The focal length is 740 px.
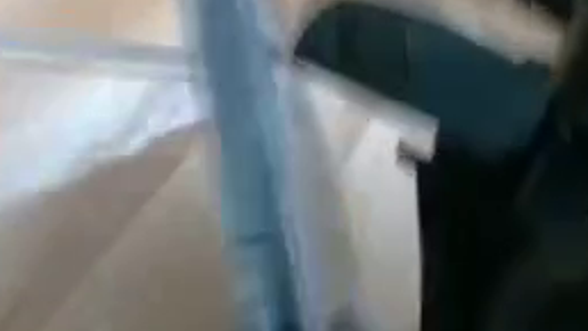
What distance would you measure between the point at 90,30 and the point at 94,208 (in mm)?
73

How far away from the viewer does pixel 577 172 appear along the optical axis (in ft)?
0.565

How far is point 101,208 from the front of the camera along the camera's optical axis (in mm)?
197

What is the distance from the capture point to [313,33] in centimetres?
15.8

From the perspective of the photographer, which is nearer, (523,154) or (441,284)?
(523,154)

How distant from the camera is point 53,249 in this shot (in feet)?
0.598

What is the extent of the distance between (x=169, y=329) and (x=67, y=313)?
0.026 m

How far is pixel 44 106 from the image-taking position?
212 millimetres

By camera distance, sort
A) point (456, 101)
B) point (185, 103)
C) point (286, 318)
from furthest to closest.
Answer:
point (185, 103) → point (456, 101) → point (286, 318)

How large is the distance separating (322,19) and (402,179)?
11.4 cm

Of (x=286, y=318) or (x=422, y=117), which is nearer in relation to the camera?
(x=286, y=318)

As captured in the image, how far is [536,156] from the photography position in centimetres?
16.7

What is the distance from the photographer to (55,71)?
0.223 meters

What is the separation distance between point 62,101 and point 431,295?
0.391 feet

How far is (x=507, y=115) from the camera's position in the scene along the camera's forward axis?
6.10 inches

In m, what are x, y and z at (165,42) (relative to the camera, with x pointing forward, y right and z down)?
(0.254, -0.044, -0.041)

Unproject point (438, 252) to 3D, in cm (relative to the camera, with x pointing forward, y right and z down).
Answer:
(20.1, 3.8, 2.3)
